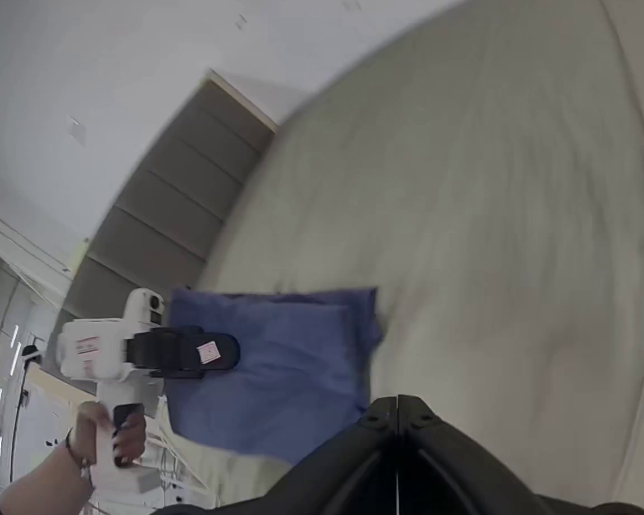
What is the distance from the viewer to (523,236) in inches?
8.80

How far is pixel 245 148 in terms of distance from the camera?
1.16 meters

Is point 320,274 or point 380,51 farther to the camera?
point 380,51

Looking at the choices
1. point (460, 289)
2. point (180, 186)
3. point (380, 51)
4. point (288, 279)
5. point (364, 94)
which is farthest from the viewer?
point (180, 186)

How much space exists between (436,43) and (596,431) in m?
0.75

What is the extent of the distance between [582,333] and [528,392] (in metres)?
0.06

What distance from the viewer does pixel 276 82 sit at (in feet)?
3.70

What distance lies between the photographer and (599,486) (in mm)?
101

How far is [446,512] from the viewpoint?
0.06m

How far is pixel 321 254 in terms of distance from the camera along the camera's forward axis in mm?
449

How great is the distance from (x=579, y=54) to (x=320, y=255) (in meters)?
0.45

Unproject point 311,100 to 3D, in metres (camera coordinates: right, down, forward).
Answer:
(-0.059, -0.575, 1.097)

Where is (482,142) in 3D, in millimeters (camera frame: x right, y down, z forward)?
(175, -134, 313)

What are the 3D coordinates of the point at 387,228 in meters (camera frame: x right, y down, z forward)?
(0.075, -0.034, 0.364)

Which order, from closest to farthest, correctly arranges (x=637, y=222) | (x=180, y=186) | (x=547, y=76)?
1. (x=637, y=222)
2. (x=547, y=76)
3. (x=180, y=186)

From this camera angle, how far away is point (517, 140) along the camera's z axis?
0.27m

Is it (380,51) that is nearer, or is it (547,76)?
(547,76)

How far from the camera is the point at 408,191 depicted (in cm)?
36.8

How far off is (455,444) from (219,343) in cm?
28.7

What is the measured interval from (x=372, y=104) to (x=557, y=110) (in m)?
0.42

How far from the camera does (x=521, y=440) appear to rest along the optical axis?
0.15 m

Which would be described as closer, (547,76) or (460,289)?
(460,289)

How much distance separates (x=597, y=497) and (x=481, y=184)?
11.33 inches
